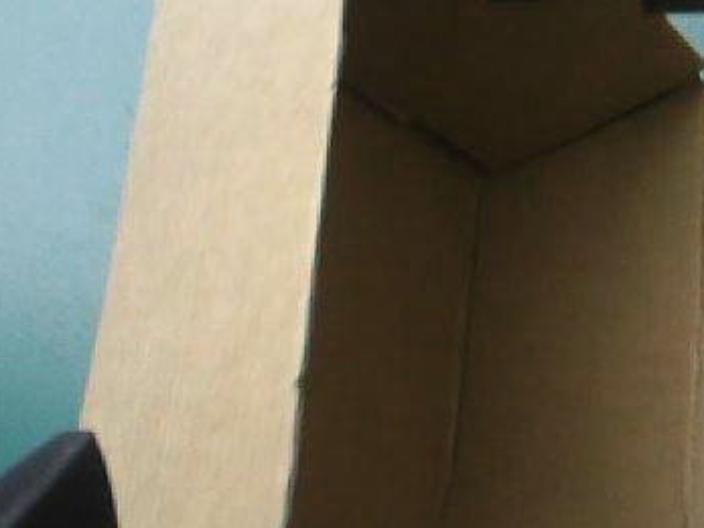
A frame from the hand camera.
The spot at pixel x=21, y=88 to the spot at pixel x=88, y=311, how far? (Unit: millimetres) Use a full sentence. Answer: distance from the spot at pixel x=21, y=88 to the spot at pixel x=88, y=311 is roughly 161 millimeters
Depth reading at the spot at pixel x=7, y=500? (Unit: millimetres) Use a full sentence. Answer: The estimated depth of the spot at pixel x=7, y=500 from the camera is 101 millimeters.
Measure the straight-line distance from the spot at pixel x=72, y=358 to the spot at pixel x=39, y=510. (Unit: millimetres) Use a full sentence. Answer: The distance separating the spot at pixel x=72, y=358 and the spot at pixel x=39, y=510 is roughly 460 millimeters.
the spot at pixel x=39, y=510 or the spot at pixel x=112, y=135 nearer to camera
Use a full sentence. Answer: Of the spot at pixel x=39, y=510 and the spot at pixel x=112, y=135, the lower depth value goes to the spot at pixel x=39, y=510.
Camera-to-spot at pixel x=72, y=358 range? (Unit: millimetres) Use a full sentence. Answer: The photo places the spot at pixel x=72, y=358 at a depth of 546 millimeters.
